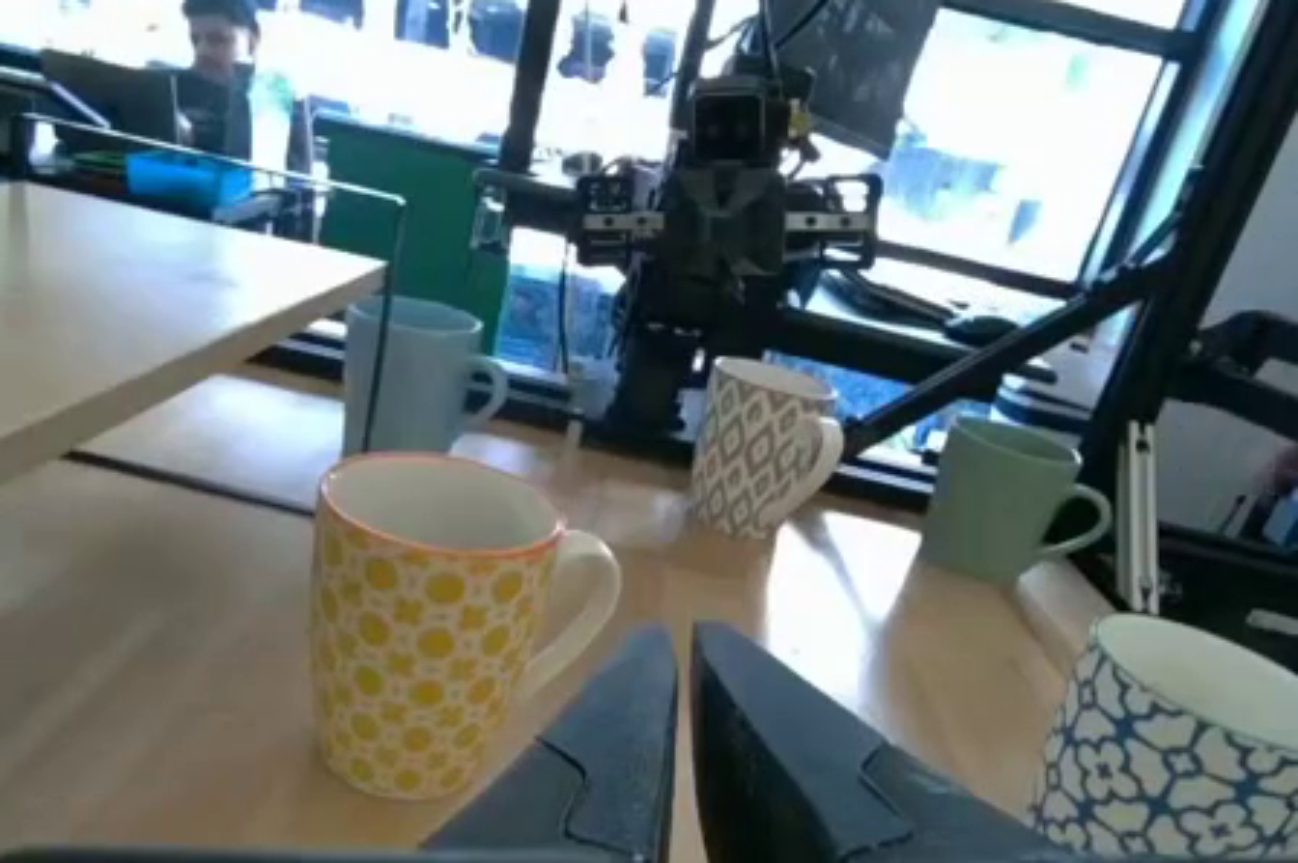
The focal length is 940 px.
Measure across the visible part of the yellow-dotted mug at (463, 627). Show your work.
Real span ~ 12.0 cm
Opposite edges: (457, 785), (470, 461)
Span in the image = sqrt((470 - 457)**2 + (785 - 461)**2) = 324 px
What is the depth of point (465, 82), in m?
3.21
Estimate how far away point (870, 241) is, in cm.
57.8
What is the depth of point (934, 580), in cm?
64.4
